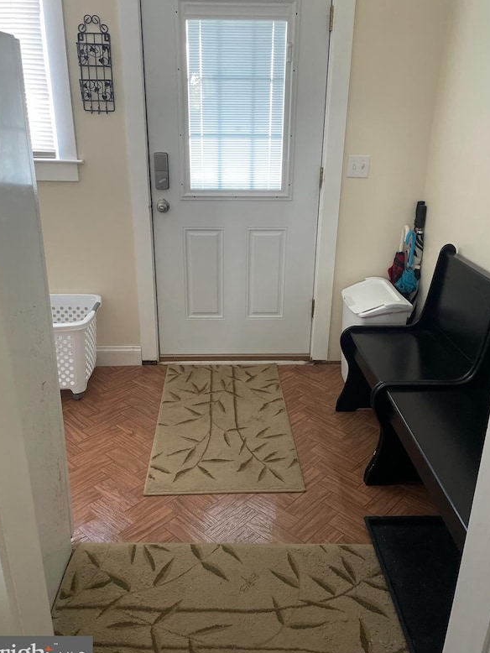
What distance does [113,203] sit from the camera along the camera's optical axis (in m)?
2.79

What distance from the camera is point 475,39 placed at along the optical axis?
222cm

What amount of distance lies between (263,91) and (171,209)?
2.50 ft

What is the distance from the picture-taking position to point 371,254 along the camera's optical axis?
2.92 m

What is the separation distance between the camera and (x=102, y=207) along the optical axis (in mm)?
2796

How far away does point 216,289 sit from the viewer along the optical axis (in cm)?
301

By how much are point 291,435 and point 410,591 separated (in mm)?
924

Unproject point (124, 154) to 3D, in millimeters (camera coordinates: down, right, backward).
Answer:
(-883, -619, -2700)

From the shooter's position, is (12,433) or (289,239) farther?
(289,239)

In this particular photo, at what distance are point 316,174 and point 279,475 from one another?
1.56m

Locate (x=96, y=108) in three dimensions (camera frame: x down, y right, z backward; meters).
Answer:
(-1.09, -0.74, -2.61)

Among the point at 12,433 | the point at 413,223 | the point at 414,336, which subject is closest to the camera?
the point at 12,433

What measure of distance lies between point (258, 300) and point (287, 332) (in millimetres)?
269

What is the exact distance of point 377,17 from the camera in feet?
8.20

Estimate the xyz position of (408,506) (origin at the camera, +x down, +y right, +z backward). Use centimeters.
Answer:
(69, 62, -204)

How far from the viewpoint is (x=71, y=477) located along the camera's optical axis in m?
2.21

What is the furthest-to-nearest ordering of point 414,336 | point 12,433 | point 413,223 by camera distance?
point 413,223
point 414,336
point 12,433

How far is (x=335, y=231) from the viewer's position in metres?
2.85

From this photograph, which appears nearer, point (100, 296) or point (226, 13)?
point (226, 13)

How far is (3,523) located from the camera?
3.45 feet

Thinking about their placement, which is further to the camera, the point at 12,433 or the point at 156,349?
the point at 156,349

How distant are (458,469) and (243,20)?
2217 millimetres

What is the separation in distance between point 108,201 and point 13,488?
1971 mm
